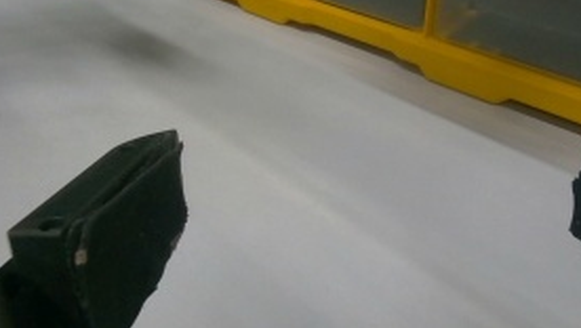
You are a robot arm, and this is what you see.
(1) Distance of the spot at pixel (45, 51) from the lens, in centimeters?
Solution: Roughly 37.4 centimeters.
(2) Please verify whether the lens is less than 4 centimeters from the spot at pixel (152, 202). Yes or no?
Solution: No
(3) Which is the more distant of the spot at pixel (173, 120) and the spot at pixel (137, 13)?
Solution: Farther: the spot at pixel (137, 13)
(4) Hey, which is nearer the camera, the spot at pixel (116, 287) or the spot at pixel (577, 91)?
Solution: Looks like the spot at pixel (116, 287).
(5) i need the depth for the spot at pixel (537, 257)
In centimeters, please.
Solution: It's about 19.0 centimeters away.
(6) Distance between the spot at pixel (137, 13) and the spot at pixel (45, 51) please
In centimeters, please.
Solution: Approximately 8.5 centimeters.
(7) How far are the spot at pixel (152, 202) and the spot at pixel (537, 257) from each other, in centimeters?
Solution: Straight line: 17.1 centimeters.
